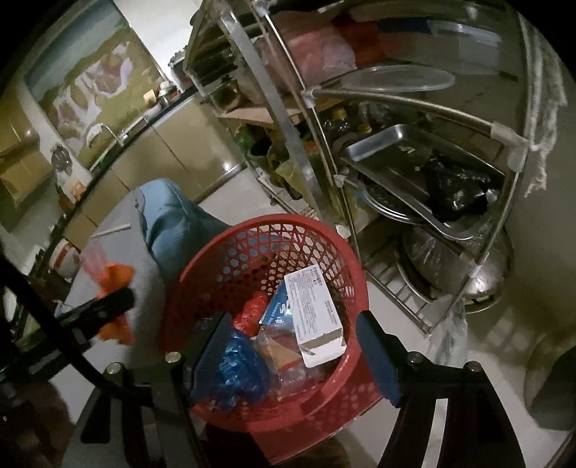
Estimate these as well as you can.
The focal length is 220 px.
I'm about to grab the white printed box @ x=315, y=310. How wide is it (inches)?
1.8 inches
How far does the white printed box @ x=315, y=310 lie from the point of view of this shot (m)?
0.219 meters
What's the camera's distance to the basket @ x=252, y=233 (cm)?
28.9 centimeters
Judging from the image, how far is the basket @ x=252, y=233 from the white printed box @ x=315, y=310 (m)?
0.133 meters
